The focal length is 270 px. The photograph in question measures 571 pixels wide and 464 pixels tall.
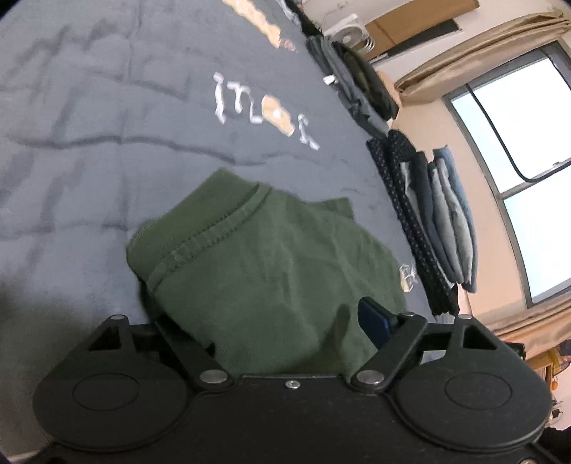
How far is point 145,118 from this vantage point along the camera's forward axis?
14.3cm

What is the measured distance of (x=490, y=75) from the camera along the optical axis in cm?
121.3

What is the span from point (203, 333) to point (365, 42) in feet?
6.625

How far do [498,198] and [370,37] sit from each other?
1376 millimetres

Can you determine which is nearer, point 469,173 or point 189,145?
point 189,145

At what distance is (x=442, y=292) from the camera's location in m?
0.547

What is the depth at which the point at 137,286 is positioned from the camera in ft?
0.353

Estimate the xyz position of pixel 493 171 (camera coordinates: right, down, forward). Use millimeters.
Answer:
(1298, -411, 1325)

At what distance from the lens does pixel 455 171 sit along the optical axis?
1.823ft

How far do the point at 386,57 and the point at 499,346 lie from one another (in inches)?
81.27

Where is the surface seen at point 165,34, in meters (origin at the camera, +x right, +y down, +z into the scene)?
(-0.125, -0.198, 0.186)

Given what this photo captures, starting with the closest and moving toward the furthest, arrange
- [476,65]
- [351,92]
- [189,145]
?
[189,145], [351,92], [476,65]

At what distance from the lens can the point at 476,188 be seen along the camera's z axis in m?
1.347

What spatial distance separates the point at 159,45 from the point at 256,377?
10.31 inches

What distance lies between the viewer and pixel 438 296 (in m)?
0.555

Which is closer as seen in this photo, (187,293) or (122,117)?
(187,293)

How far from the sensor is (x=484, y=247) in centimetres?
133.3

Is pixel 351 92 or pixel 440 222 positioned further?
pixel 351 92

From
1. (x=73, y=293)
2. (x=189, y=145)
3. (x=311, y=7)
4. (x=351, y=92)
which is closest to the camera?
(x=73, y=293)

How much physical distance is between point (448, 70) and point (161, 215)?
5.884 ft

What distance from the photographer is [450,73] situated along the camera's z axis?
47.26 inches

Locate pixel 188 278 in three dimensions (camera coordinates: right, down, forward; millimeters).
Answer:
(-36, 15, 88)

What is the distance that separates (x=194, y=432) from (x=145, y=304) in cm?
8.1
